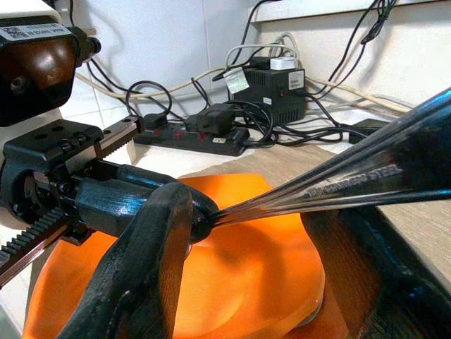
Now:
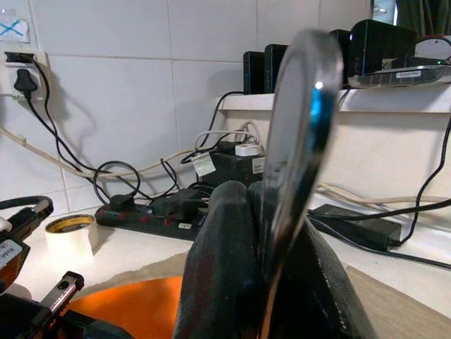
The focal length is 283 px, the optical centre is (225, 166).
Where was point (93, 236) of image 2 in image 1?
[131, 152]
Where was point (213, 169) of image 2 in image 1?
[247, 85]
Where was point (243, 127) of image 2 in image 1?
[278, 40]
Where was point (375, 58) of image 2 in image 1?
out of view
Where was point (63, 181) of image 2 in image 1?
[96, 102]
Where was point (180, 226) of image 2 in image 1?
[214, 140]
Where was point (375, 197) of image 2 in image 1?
hidden
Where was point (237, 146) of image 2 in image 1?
[272, 59]
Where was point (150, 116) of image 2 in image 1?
[178, 30]
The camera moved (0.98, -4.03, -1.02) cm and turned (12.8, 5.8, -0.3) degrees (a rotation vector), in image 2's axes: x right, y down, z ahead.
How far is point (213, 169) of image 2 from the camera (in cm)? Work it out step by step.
Same point in image 1: (247, 85)
Lens distortion: small
With the camera's turn undone = (247, 85) rotated by (-12.8, -5.8, 0.3) degrees = (218, 151)
Parallax in y = 151 − 169 = -18 px
Pixels from centre = 151 − 166 = -15 px
Depth = (focal length × move down − pixels from centre × move ahead) ÷ parallax = (283 × (-4.03) − (-15) × (-1.02)) ÷ (-18) = (-1140.49 − 15.3) ÷ (-18) = -1155.79 ÷ (-18) = 64.2 cm
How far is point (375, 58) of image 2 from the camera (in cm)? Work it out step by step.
Same point in image 1: out of view, so can't triangulate
Depth ≈ 49.9 cm
